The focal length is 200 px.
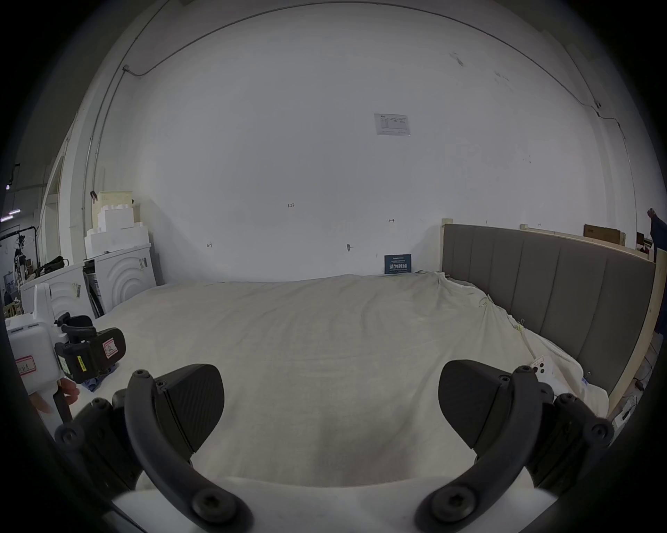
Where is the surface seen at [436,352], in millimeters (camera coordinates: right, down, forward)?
(262, 217, 431)

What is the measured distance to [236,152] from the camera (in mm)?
1080

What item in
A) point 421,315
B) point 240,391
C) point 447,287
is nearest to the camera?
point 240,391

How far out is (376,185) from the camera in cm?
110.8

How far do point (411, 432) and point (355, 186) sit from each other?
1.162m

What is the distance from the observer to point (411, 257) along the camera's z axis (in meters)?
1.196

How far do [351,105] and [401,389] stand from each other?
1.439 m

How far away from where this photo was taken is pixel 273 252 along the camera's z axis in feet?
4.021

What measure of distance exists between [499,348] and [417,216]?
939 mm

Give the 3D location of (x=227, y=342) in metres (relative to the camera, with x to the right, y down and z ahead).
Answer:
(-0.329, 0.234, 0.529)

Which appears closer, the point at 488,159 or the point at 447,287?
the point at 447,287

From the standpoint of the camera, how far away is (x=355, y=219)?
1.162m

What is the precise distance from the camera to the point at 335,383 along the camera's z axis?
0.385 metres

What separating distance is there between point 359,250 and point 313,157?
0.642 meters

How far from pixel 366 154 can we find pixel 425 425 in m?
1.262

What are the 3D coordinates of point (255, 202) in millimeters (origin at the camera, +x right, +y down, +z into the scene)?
(-501, -414, 1159)

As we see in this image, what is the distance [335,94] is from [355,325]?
1.361 meters

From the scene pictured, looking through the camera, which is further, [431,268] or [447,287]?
[431,268]

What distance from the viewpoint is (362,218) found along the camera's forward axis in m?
1.158

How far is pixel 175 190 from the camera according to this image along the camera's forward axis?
45.13 inches

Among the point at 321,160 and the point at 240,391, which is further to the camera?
the point at 321,160

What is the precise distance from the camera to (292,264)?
123.6cm

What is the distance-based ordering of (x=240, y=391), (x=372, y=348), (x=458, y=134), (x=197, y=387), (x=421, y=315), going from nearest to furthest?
1. (x=197, y=387)
2. (x=240, y=391)
3. (x=372, y=348)
4. (x=421, y=315)
5. (x=458, y=134)
